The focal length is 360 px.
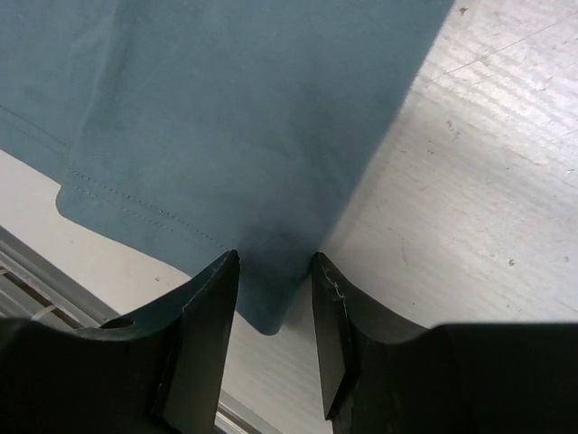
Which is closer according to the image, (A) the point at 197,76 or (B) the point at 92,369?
(B) the point at 92,369

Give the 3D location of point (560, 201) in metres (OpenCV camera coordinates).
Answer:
(0.089, -0.007, 0.115)

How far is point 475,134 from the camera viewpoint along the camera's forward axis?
0.119m

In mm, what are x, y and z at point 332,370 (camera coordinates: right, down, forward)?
(11, 39, 93)

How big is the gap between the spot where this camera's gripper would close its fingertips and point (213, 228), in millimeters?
33

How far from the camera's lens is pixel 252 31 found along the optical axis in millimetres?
134

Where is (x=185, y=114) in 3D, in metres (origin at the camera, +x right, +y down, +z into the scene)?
(-0.045, -0.046, 0.151)

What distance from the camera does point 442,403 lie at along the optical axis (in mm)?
39

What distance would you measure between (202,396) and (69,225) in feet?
0.495

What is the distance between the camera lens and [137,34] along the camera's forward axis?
0.491 ft

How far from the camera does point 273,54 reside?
0.439 feet

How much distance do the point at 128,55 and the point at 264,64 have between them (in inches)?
2.54

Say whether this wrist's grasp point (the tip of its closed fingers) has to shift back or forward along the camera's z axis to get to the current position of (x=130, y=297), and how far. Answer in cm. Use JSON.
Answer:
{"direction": "forward", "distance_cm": 4.2}

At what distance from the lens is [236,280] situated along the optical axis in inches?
5.88

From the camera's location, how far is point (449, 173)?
12.5cm

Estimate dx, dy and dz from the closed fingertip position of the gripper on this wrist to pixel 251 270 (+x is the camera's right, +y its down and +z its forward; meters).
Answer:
(-0.011, 0.005, 0.010)

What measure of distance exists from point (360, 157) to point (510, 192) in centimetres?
5.2

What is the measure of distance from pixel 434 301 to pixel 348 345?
0.256ft

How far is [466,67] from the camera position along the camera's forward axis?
4.54 inches

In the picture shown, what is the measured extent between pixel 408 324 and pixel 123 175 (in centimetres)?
14.5

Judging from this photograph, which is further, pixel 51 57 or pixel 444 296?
pixel 51 57

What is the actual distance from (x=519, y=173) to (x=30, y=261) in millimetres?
258

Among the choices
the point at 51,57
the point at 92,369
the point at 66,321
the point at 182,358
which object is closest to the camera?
the point at 92,369

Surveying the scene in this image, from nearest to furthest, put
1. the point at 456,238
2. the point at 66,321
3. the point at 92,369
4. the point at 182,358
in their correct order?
the point at 92,369, the point at 182,358, the point at 456,238, the point at 66,321

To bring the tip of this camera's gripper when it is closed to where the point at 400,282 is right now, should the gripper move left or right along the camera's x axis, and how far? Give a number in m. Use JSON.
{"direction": "right", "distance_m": 0.050}

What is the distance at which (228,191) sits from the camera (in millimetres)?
154
